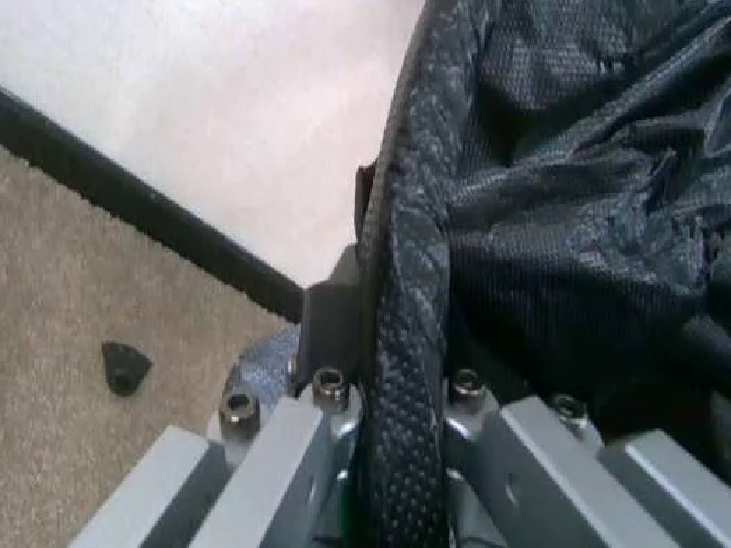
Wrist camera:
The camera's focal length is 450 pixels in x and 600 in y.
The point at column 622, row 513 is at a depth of 7 cm.
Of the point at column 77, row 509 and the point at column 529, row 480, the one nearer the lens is the point at column 529, row 480.
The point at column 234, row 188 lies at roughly 46 cm from the camera.
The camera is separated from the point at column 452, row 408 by 10 cm.
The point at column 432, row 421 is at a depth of 9 cm.
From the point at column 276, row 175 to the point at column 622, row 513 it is 42 cm.
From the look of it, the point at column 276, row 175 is 45 cm from the camera.
